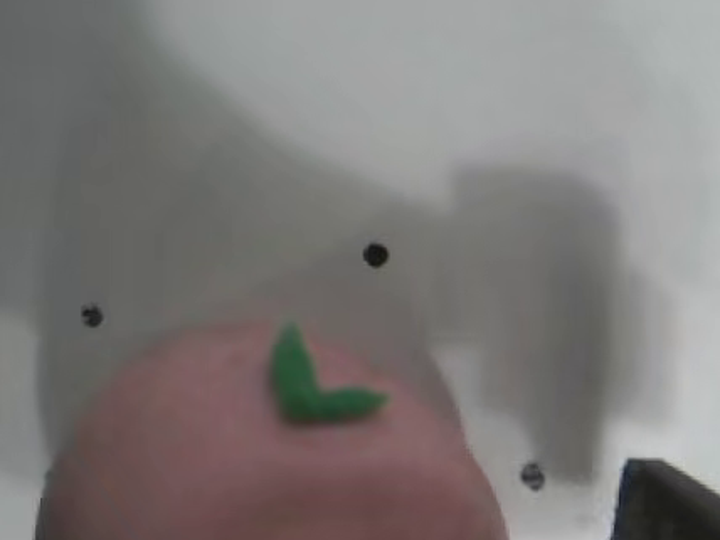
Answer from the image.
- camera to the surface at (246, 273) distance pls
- 13.9cm.
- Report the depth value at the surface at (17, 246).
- I'd say 13.7cm.
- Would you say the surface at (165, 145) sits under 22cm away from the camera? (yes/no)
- Yes
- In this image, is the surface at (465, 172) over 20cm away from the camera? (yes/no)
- No
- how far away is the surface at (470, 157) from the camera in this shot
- Around 13.8cm.
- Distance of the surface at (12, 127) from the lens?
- Maybe 13.5cm.
